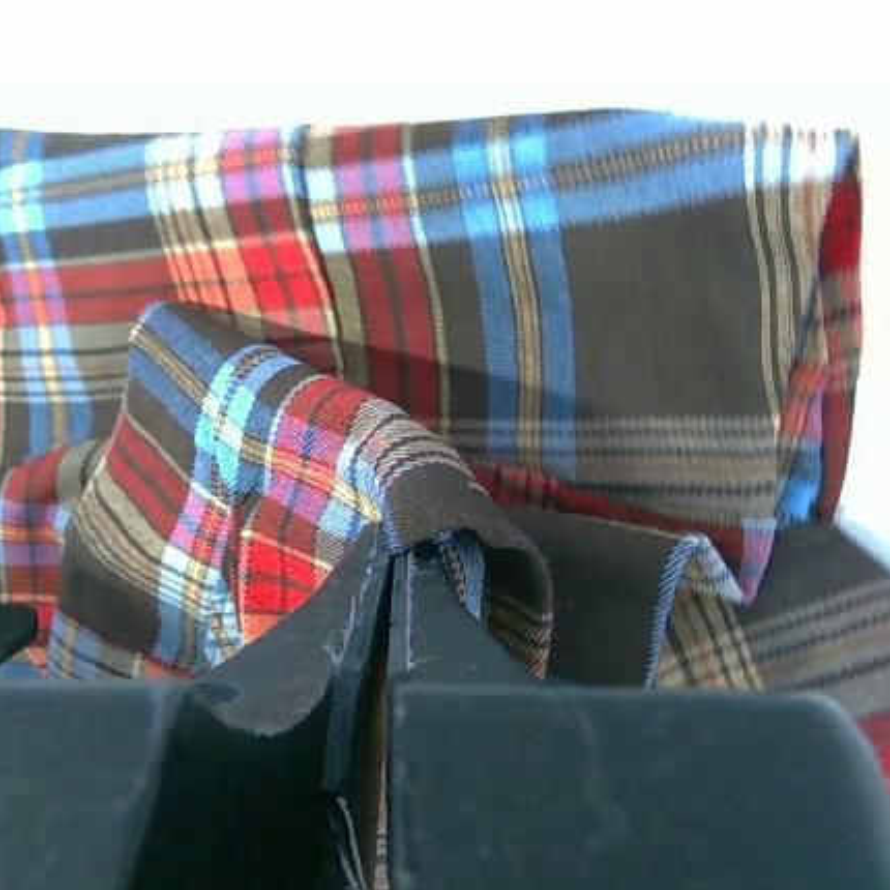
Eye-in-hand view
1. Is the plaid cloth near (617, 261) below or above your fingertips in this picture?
In the picture, the plaid cloth near (617, 261) is above the fingertips.
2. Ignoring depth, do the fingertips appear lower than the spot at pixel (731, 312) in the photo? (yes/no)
Yes.
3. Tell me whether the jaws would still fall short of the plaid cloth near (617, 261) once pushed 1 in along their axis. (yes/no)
Yes
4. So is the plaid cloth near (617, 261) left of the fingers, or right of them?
For the plaid cloth near (617, 261), it's right.
